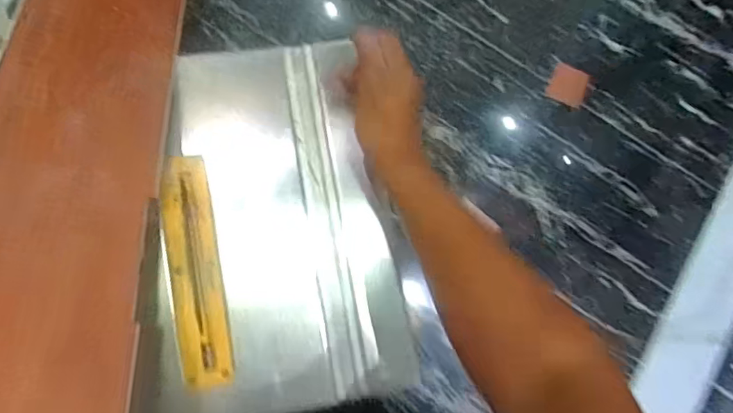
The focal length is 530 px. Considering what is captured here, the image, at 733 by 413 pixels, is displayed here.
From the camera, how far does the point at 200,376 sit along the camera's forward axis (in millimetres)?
539

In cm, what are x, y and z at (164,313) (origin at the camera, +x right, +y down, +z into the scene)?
(-20.7, 11.0, 54.1)

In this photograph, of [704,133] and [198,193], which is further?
[704,133]

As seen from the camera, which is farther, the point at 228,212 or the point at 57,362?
the point at 228,212

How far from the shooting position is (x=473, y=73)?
910 millimetres

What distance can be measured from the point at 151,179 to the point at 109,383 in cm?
18.6

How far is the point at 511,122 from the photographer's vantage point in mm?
905

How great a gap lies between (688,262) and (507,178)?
13.64 inches

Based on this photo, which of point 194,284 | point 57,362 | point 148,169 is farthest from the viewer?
point 194,284

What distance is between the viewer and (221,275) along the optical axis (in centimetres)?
55.8

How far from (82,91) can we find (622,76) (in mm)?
845

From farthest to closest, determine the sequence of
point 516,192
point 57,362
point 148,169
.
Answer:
1. point 516,192
2. point 148,169
3. point 57,362

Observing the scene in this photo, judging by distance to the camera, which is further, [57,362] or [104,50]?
[104,50]

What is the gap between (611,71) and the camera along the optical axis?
0.926m

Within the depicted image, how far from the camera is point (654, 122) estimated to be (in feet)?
2.976

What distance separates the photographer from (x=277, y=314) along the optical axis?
55.8 cm

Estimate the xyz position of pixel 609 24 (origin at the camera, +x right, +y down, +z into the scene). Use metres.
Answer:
(0.438, -0.327, 0.947)

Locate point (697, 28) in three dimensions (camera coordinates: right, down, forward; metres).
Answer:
(0.606, -0.326, 0.964)

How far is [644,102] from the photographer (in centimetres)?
92.7

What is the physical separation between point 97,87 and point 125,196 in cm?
15.0

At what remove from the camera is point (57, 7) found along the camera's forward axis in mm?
609

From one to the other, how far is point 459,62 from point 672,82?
39.1 centimetres

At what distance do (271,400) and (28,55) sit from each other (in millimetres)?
450
